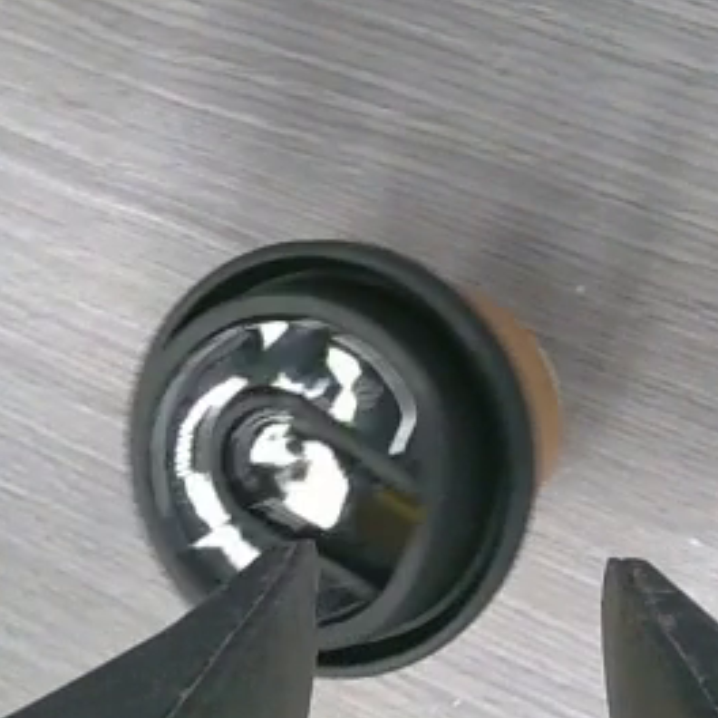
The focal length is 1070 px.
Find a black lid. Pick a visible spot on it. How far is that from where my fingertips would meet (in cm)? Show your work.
Where the fingertips would meet: at (454, 587), depth ≈ 14.9 cm
Black lid: at (327, 398), depth ≈ 20.0 cm
Ahead = object depth − fingertip depth = 20.0 − 14.9 = 5.1 cm
Right of the fingertips ≈ -2.5 cm
Down from the fingertips ≈ -2.9 cm
Distance = √(ahead² + right² + down²) = √(5.1² + (-2.5)² + (-2.9)²) = 6.4 cm
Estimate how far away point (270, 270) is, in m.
0.21
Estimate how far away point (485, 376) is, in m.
0.20
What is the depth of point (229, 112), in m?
0.31
